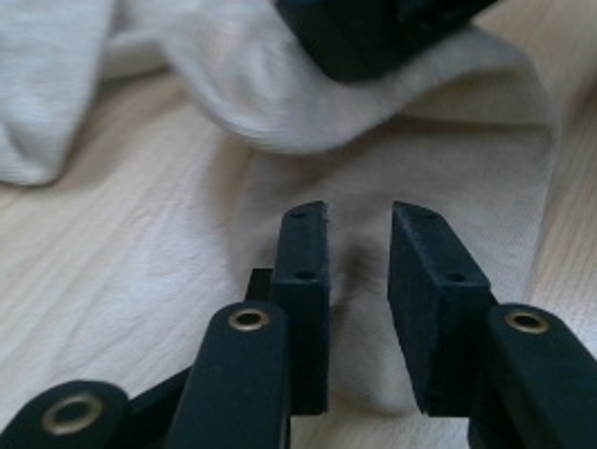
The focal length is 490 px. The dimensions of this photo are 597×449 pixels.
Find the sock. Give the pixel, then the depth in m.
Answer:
(359, 217), 0.122 m

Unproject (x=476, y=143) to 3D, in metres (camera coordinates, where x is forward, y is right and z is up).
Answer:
(0.140, 0.052, 0.024)

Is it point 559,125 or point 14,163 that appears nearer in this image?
point 14,163

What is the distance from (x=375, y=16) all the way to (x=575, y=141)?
10.2cm

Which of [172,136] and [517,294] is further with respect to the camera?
[172,136]

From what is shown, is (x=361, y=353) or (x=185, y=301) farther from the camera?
(x=185, y=301)

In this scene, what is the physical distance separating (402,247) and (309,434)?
48 mm

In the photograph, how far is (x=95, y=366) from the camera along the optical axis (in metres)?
0.116

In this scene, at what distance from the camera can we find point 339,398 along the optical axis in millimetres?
112

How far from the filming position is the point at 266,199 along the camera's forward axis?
136 mm

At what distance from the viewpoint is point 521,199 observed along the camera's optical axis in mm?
138

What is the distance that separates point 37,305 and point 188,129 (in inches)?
2.52

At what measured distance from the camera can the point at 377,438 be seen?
107 mm

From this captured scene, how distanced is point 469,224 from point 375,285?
35 mm

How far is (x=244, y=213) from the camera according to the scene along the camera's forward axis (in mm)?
135

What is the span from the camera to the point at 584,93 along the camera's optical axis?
0.535 ft

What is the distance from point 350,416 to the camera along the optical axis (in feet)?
0.359

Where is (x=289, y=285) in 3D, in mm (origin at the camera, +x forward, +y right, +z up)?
(73, -1, -9)
